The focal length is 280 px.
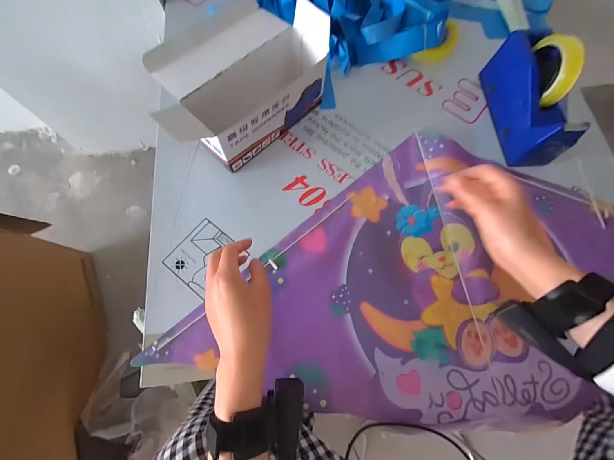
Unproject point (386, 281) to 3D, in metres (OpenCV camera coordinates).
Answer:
(0.118, 0.076, 0.418)

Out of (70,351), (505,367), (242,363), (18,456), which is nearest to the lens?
(242,363)

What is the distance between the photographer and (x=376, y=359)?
386 mm

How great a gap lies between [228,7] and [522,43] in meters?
0.480

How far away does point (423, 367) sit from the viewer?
0.385 metres

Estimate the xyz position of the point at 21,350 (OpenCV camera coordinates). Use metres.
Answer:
(-0.535, 0.224, 0.536)

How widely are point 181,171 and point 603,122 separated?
1738 mm

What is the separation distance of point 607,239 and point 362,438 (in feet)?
2.317

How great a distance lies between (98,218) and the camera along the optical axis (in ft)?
2.969

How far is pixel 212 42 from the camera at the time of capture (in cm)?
42.4

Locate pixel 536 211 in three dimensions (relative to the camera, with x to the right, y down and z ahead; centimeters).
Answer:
(38.6, -3.1, 47.0)

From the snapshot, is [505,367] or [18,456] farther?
[18,456]

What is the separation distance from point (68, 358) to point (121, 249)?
1.145 feet

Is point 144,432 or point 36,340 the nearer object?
point 36,340

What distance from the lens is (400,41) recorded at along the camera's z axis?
511 mm

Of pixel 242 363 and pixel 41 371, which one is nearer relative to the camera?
pixel 242 363

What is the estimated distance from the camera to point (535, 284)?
293 millimetres

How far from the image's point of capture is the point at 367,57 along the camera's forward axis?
528mm

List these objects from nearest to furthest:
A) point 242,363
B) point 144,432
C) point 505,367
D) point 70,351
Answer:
1. point 242,363
2. point 505,367
3. point 70,351
4. point 144,432

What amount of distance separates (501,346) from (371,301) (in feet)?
0.600

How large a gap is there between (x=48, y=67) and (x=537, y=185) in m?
1.203

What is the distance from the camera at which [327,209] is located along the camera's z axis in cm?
44.6

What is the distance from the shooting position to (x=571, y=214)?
463 mm
